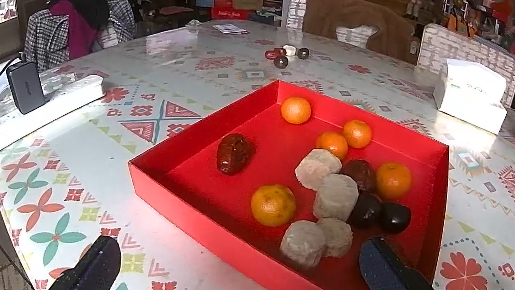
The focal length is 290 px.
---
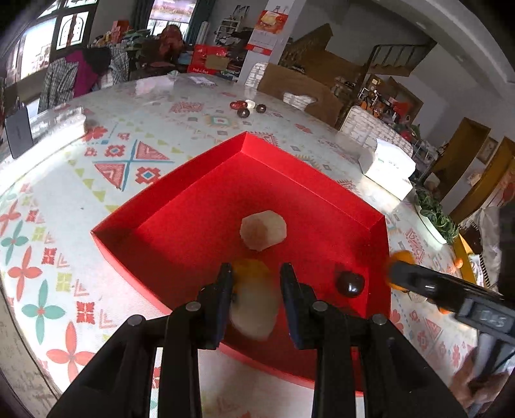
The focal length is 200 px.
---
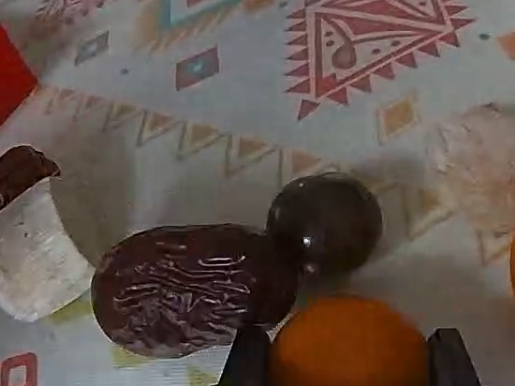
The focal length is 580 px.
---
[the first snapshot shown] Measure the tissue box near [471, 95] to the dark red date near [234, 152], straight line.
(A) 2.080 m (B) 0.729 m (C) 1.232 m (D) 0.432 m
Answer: (D) 0.432 m
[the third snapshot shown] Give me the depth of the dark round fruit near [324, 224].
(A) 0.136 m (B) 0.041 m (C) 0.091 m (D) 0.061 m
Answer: (A) 0.136 m
